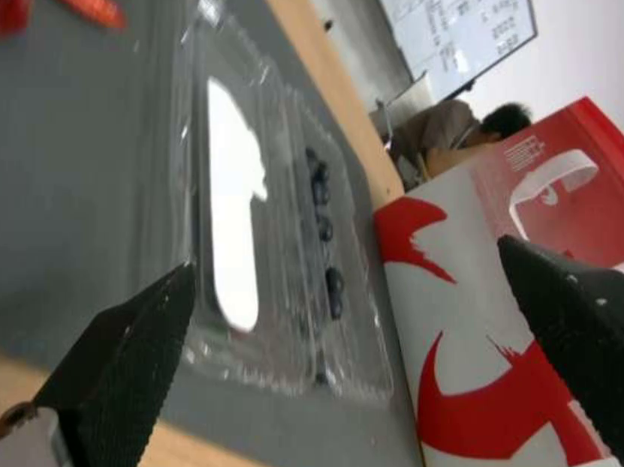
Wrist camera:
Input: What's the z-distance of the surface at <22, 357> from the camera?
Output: 109 millimeters
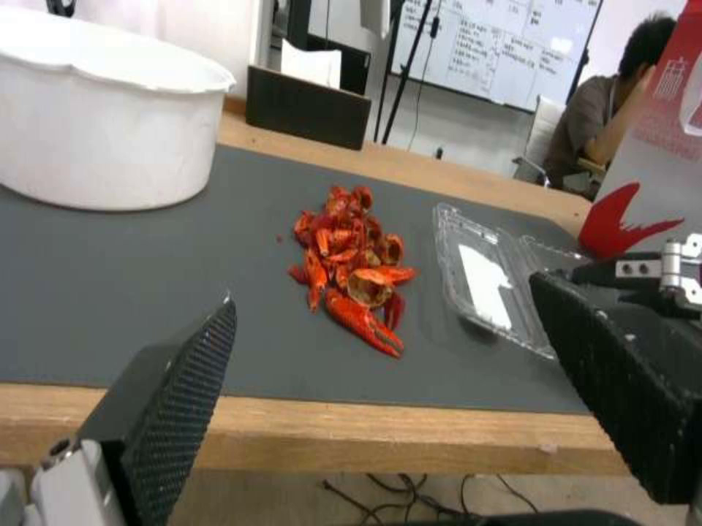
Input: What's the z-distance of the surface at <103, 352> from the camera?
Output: 201 millimeters
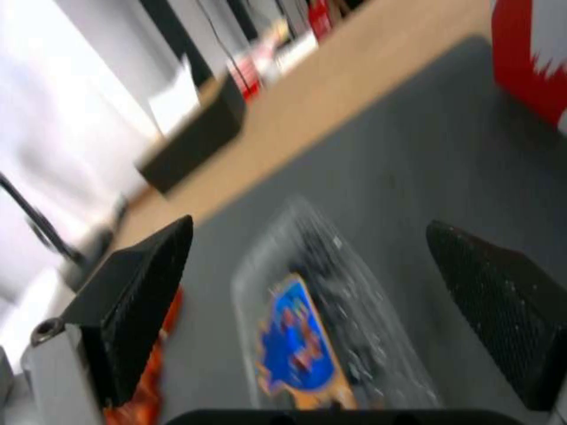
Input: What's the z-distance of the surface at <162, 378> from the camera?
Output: 322 millimeters
